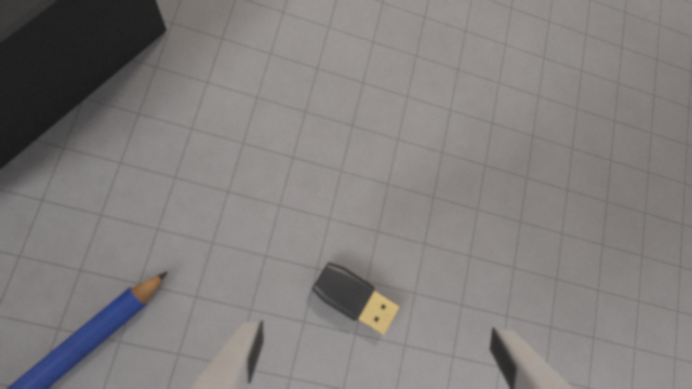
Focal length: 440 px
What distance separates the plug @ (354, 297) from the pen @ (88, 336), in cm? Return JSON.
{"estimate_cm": 9.1}

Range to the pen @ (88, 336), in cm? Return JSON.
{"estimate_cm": 14.7}

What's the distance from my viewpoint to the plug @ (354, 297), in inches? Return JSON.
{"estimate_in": 6.6}

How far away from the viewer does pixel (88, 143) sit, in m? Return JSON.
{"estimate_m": 0.167}

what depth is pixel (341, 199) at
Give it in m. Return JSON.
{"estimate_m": 0.181}

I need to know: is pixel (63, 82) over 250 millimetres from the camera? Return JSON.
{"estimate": false}

